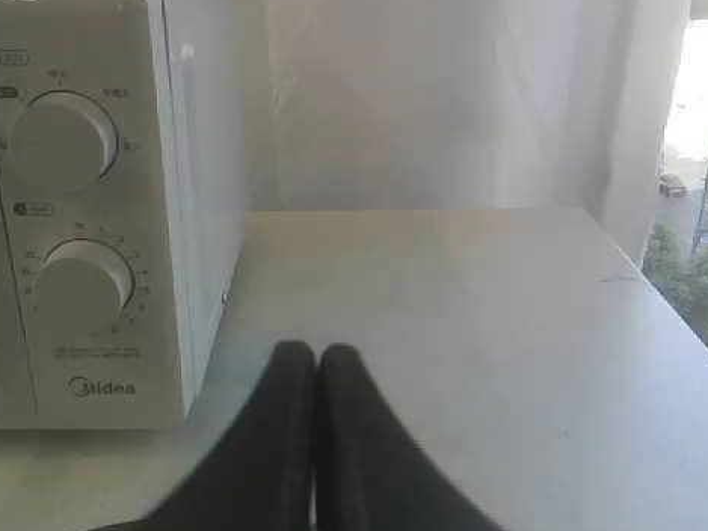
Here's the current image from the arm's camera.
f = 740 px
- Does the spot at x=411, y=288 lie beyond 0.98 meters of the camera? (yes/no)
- No.
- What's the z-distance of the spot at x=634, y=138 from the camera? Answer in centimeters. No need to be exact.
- 62 centimeters.
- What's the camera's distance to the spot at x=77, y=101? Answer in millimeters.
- 280 millimeters.
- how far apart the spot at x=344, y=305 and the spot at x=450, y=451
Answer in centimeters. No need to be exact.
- 15 centimeters.
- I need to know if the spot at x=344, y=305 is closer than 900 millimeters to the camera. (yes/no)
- Yes.
